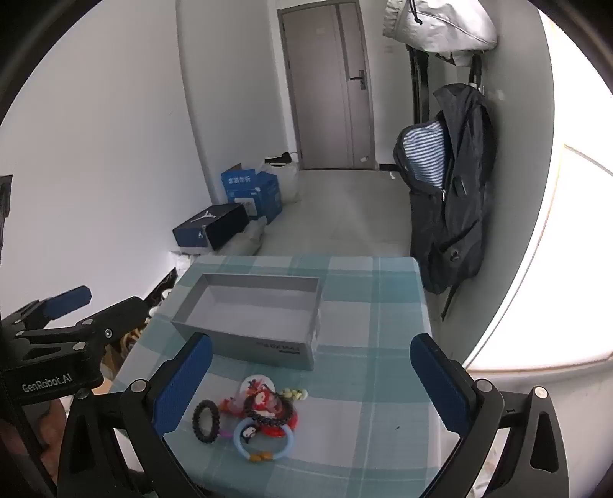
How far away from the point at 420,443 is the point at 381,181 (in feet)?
6.830

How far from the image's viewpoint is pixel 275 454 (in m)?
0.176

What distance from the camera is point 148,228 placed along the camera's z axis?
0.927m

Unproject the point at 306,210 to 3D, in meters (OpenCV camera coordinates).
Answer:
(-0.043, -0.377, 1.609)

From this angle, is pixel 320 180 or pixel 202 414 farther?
pixel 320 180

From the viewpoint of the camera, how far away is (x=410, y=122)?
6.038ft

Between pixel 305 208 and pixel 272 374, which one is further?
pixel 305 208

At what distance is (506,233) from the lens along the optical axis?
0.313 m

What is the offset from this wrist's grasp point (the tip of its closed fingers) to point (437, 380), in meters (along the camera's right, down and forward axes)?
(0.047, 0.008, -0.055)

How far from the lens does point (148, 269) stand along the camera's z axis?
3.106 feet

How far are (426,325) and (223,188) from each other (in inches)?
59.17

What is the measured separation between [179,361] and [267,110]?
2.292 m

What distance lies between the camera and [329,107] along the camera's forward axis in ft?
6.605

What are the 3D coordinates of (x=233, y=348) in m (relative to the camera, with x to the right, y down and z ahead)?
(-0.095, 0.099, 0.258)

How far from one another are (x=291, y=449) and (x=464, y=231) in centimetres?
46.8

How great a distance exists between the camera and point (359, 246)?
1.194m

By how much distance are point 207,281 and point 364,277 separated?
0.246 m

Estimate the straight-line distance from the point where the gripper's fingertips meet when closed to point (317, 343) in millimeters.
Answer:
170

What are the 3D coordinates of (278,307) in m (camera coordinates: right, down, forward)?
(-0.050, 0.061, 0.339)

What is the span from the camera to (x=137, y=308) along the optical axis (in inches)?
4.51

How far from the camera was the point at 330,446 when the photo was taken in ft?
0.599

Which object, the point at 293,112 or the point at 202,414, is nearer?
the point at 202,414

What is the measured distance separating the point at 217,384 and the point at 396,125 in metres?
2.444

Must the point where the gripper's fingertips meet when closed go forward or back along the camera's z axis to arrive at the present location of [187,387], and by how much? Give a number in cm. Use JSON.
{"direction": "back", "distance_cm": 5.6}

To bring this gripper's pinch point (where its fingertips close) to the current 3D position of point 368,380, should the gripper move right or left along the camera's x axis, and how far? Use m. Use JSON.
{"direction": "right", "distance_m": 0.061}

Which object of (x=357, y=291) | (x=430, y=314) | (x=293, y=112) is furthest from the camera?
(x=293, y=112)

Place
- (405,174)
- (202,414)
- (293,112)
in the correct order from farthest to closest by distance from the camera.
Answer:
(293,112) → (405,174) → (202,414)
